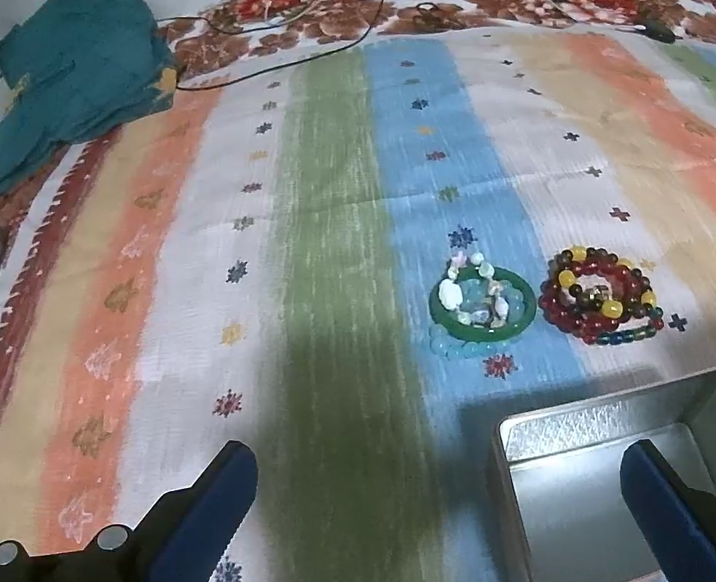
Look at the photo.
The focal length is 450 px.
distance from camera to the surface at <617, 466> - 21.7 cm
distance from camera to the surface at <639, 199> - 34.6 cm
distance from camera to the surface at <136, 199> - 48.2 cm
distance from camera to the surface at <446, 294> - 30.4 cm
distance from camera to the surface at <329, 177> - 43.6 cm
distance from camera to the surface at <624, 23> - 63.3 cm
